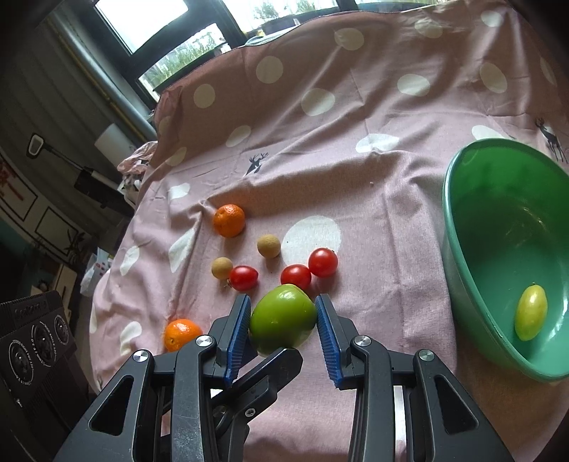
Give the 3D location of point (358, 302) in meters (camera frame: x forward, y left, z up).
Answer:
(0.182, -0.066, -0.052)

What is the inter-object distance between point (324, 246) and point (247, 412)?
182 millimetres

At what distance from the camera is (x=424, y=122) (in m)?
0.26

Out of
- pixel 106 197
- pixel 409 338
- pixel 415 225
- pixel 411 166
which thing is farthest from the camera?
pixel 106 197

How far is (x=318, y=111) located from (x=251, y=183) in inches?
8.29

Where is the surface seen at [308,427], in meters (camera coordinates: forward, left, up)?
(0.124, -0.019, -0.141)

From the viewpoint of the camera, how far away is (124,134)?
0.83m

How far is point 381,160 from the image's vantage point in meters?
0.22

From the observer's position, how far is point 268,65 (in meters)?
0.38

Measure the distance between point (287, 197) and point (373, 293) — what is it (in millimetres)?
158

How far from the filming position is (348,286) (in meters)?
0.20

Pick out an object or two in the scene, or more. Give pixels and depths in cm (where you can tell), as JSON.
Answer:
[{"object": "pink spotted cloth", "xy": [355, 177], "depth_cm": 23.5}, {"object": "green bowl", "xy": [462, 270], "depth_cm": 8.8}, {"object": "green apple", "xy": [282, 321], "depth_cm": 10.0}, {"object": "window", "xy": [177, 42]}, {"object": "yellow-green fruit", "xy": [530, 317]}]

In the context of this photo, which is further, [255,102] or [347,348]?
[255,102]

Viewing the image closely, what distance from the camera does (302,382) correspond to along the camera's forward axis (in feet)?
0.53

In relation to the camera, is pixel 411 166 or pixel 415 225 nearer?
pixel 415 225

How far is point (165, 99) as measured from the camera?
1.515ft

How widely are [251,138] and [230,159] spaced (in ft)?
0.21

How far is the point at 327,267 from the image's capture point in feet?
0.64
